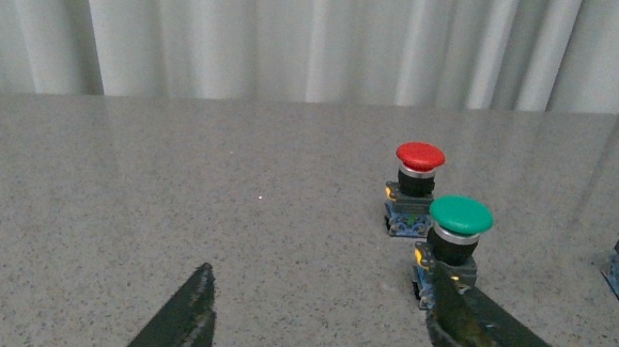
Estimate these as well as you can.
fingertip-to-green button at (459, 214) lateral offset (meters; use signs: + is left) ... -0.103
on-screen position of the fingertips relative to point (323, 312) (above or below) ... above
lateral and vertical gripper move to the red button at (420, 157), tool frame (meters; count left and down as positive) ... [-0.105, 0.083]
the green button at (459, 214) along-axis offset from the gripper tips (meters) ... 0.138
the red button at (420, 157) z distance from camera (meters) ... 0.336
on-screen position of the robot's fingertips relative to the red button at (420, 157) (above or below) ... below
